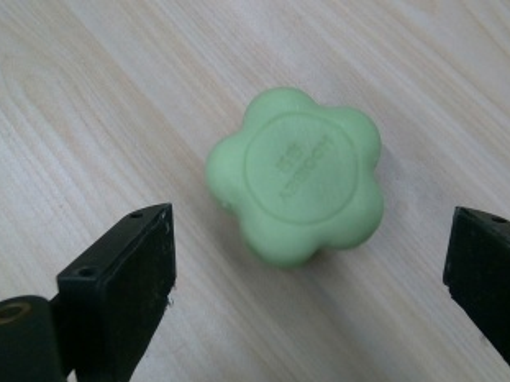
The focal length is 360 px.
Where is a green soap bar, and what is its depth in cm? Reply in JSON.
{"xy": [291, 168], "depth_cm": 12.1}
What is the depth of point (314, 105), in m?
0.13
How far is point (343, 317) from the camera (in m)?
0.15
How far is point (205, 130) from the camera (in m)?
0.16
